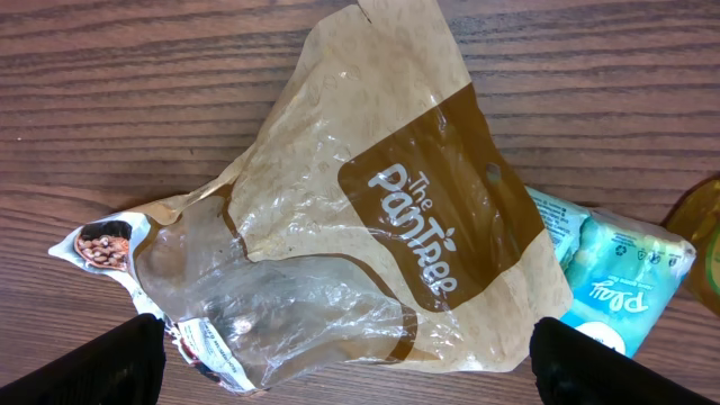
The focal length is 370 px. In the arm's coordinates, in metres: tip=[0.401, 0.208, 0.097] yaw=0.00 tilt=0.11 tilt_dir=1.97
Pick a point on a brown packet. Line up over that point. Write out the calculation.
Brown packet: pixel (356, 252)
Spot straight below the gripper: (362, 253)
Offset right in the picture ≈ -0.003 m
Offset up in the picture ≈ -0.001 m
Picture right, in the arm's axes = (cos(yaw), sin(yaw)) = (cos(0.00), sin(0.00)) = (1.000, 0.000)
Picture up, in the arm's axes = (-sin(yaw), cos(yaw)) = (0.000, 1.000)
Move = offset right × picture right + offset up × picture up = -0.003 × (1.000, 0.000) + (-0.001) × (0.000, 1.000) = (-0.003, -0.001) m
Goal = tip + move = (0.401, 0.208) + (-0.003, -0.001) = (0.398, 0.207) m
Distance to move = √((-0.003)² + (-0.001)²) = 0.003 m
Lined up before moving (within 0.02 m)? 0.003 < 0.02, so yes
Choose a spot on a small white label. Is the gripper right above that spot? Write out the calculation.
Small white label: pixel (204, 341)
Spot straight below the gripper: (362, 253)
Offset right in the picture ≈ -0.082 m
Offset up in the picture ≈ -0.066 m
Picture right, in the arm's axes = (cos(yaw), sin(yaw)) = (cos(0.00), sin(0.00)) = (1.000, 0.000)
Picture up, in the arm's axes = (-sin(yaw), cos(yaw)) = (0.000, 1.000)
Move = offset right × picture right + offset up × picture up = -0.082 × (1.000, 0.000) + (-0.066) × (0.000, 1.000) = (-0.082, -0.066) m
Goal = tip + move = (0.401, 0.208) + (-0.082, -0.066) = (0.319, 0.142) m
Distance to move = √((-0.082)² + (-0.066)²) = 0.105 m
Lined up (within 0.02 m)? 0.105 ≥ 0.02, so no
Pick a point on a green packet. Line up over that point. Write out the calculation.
Green packet: pixel (626, 260)
Spot straight below the gripper: (362, 253)
Offset right in the picture ≈ 0.116 m
Offset up in the picture ≈ -0.013 m
Picture right, in the arm's axes = (cos(yaw), sin(yaw)) = (cos(0.00), sin(0.00)) = (1.000, 0.000)
Picture up, in the arm's axes = (-sin(yaw), cos(yaw)) = (0.000, 1.000)
Move = offset right × picture right + offset up × picture up = 0.116 × (1.000, 0.000) + (-0.013) × (0.000, 1.000) = (0.116, -0.013) m
Goal = tip + move = (0.401, 0.208) + (0.116, -0.013) = (0.517, 0.195) m
Distance to move = √(0.116² + (-0.013)²) = 0.117 m
Lined up before moving (within 0.02 m)? 0.117 ≥ 0.02, so no
